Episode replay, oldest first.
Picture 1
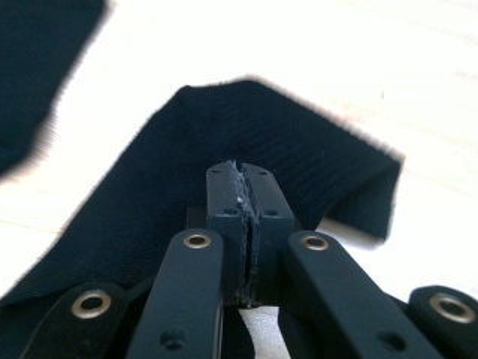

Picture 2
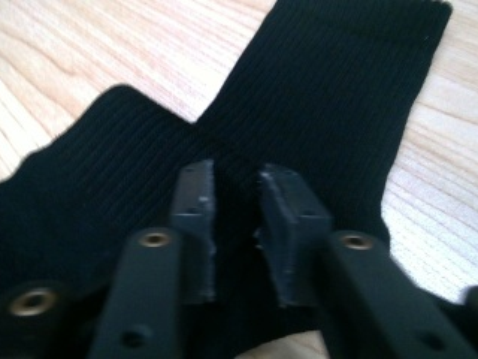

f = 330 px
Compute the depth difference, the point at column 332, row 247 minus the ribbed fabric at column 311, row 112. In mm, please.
-58
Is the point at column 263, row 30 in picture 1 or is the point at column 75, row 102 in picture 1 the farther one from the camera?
point at column 263, row 30 in picture 1
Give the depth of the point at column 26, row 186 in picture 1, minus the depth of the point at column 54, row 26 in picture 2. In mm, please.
-29
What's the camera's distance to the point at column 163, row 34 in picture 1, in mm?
193
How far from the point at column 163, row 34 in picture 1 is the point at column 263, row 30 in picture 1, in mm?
62
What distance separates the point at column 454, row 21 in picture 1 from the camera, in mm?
225
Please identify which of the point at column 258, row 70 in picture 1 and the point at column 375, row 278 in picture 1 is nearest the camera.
point at column 375, row 278 in picture 1
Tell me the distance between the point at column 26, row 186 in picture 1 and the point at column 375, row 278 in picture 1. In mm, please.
154
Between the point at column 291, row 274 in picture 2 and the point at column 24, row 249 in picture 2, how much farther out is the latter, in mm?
27
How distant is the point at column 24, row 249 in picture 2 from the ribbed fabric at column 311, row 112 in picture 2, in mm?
113
